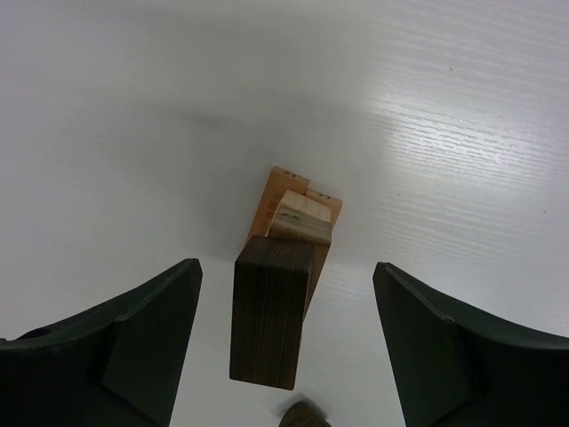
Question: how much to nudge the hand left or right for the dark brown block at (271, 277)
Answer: Left: 0.005 meters.

